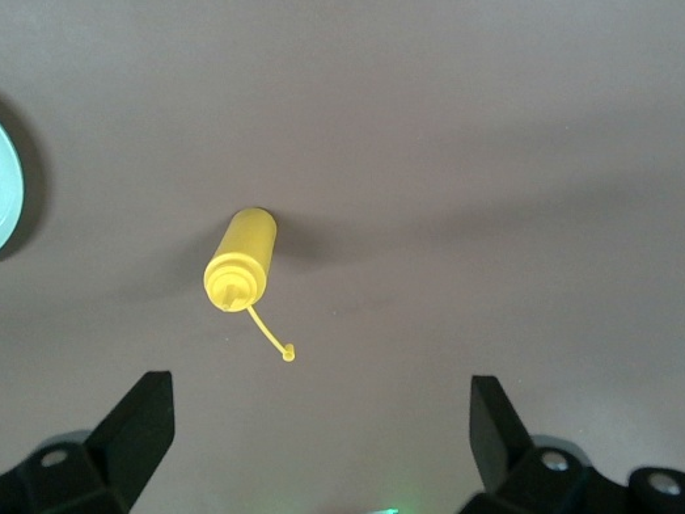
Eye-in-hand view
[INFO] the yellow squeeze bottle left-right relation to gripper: Left
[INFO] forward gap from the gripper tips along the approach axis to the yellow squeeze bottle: 22.9 centimeters
